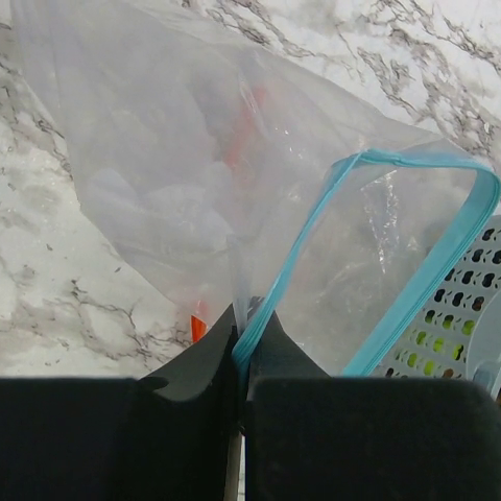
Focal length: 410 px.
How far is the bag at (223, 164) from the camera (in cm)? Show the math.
True size ≈ 24.2 cm
Edge pixels: (160, 290), (277, 57)
Apparent size = √((277 - 160)² + (290 - 57)²) = 261 px
Depth = focal length · true size / apparent size = 410 · 24.2 / 261 = 38.0 cm
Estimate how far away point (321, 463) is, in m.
0.029
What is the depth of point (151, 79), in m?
0.344
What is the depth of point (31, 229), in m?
0.323
